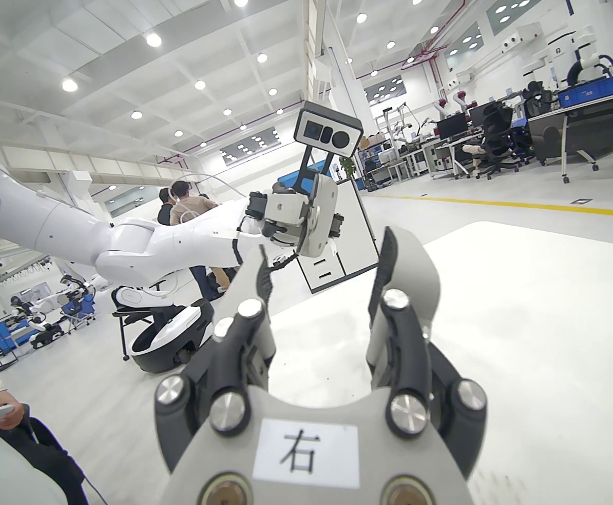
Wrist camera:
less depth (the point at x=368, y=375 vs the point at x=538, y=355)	The point at x=538, y=355.
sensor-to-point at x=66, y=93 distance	11.4 feet.
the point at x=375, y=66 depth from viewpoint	20.8 feet.
